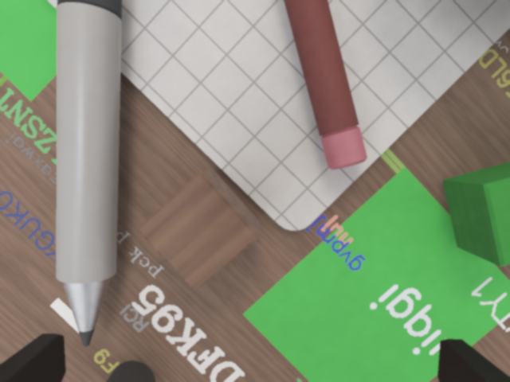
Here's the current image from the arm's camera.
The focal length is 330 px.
How far do I shift left or right to line up with the marker at (87,153)? No need to be exact. Write numbers in words.
left: two inches

What direction, left or right, puts the gripper in line with the surface at (24,43)?
left

The surface at (401,146) closer than 2 inches to the fingertips?
no

